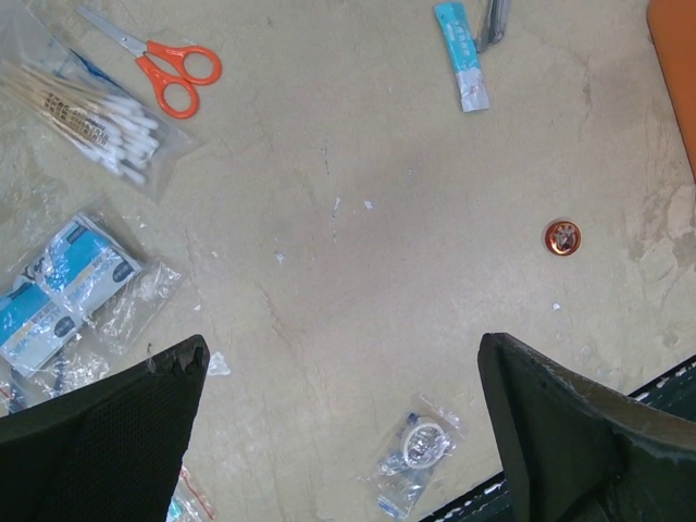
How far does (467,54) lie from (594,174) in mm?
133

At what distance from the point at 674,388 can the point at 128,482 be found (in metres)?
0.413

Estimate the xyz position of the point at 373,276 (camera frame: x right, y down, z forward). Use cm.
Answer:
(1.9, 1.1, 33.2)

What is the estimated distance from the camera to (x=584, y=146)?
343mm

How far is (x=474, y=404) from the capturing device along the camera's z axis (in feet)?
1.139

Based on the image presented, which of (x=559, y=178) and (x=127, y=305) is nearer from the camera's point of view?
(x=127, y=305)

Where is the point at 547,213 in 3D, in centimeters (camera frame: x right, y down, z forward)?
(15.1, -3.6, 34.3)

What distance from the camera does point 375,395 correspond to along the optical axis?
33.8cm

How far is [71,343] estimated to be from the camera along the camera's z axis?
1.014 feet

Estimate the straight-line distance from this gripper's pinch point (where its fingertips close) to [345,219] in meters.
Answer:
0.187

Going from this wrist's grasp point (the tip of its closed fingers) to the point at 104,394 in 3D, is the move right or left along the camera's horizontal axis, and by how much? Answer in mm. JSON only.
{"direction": "left", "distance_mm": 51}

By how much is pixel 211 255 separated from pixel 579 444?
10.63 inches

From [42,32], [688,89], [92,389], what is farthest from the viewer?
[688,89]

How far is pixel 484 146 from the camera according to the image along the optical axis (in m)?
0.334

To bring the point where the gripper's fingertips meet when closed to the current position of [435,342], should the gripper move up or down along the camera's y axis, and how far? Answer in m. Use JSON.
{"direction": "down", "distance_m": 0.033}

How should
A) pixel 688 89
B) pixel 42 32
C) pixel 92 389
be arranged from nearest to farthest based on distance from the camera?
pixel 92 389
pixel 42 32
pixel 688 89

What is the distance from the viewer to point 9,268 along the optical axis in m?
0.305

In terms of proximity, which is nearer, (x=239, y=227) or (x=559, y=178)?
(x=239, y=227)

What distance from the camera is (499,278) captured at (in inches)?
13.48

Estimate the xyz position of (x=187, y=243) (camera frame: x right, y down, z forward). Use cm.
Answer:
(-10.6, -1.2, 31.6)

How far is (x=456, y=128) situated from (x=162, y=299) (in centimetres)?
23.4

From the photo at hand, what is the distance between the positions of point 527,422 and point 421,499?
27.1 cm

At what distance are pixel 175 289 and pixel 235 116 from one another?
121mm

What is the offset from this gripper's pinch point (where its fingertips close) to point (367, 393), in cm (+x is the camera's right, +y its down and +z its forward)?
(1.3, 6.9, 18.9)

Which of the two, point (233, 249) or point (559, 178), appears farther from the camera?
point (559, 178)

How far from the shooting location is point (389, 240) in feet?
1.086

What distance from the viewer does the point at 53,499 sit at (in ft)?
0.261
